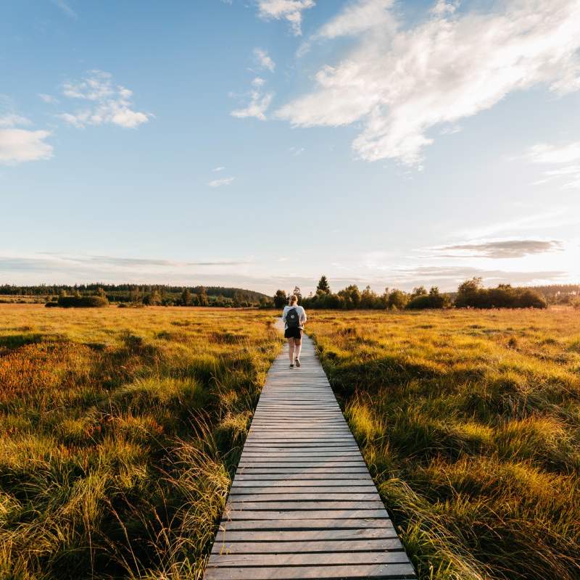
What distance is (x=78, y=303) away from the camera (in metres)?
71.8

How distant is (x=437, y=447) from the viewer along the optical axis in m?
5.67

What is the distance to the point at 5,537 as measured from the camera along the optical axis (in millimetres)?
3465

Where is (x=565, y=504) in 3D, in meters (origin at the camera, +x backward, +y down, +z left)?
(-4.13, 2.83, -3.64)

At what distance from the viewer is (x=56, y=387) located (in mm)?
9164

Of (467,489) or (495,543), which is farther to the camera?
(467,489)

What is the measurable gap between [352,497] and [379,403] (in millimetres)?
3695

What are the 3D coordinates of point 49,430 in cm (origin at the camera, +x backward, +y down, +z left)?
(-642, 287, 492)

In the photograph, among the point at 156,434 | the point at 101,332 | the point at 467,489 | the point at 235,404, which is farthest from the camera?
the point at 101,332

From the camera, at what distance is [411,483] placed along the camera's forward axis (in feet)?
15.0

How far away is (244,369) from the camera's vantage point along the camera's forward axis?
10062mm

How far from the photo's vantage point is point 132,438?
5.89 metres

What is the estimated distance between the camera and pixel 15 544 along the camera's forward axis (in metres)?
3.39

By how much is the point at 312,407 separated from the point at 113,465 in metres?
3.94

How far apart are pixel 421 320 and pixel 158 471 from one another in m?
25.8

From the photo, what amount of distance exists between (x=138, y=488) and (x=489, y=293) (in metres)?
62.2

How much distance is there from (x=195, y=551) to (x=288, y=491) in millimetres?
1271

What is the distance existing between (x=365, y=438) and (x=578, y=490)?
2940mm

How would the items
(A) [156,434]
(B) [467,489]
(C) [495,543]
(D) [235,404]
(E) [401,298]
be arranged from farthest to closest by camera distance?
(E) [401,298] > (D) [235,404] > (A) [156,434] > (B) [467,489] > (C) [495,543]

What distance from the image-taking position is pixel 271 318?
3375cm

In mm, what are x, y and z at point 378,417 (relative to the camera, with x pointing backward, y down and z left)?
(-6598, 2692, -1868)

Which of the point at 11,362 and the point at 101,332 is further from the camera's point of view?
the point at 101,332

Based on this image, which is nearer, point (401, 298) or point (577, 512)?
point (577, 512)
